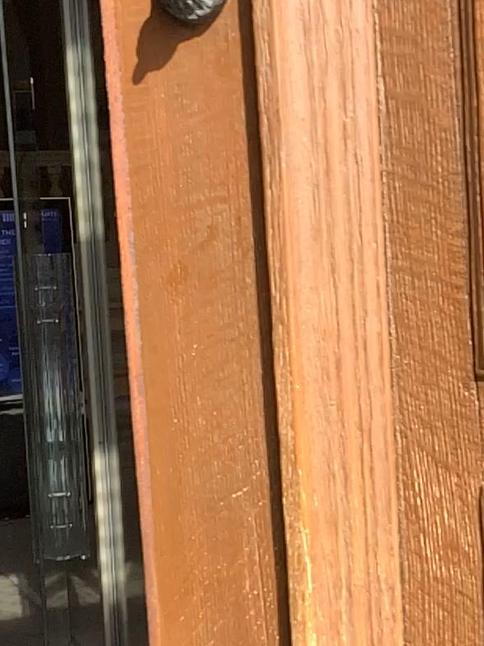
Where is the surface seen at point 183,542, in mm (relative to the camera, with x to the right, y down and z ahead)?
(-37, 139, 839)

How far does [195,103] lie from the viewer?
0.79 meters

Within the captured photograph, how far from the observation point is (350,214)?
0.74 metres

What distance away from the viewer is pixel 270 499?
0.77 m

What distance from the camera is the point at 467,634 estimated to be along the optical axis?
2.42ft

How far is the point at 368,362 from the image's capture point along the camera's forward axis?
740 mm

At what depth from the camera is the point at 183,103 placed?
2.62 ft

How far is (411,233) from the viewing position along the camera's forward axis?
71 centimetres

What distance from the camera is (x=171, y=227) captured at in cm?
82

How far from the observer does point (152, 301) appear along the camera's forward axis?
0.84 metres

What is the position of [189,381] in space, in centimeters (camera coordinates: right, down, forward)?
(-3, 4, 83)
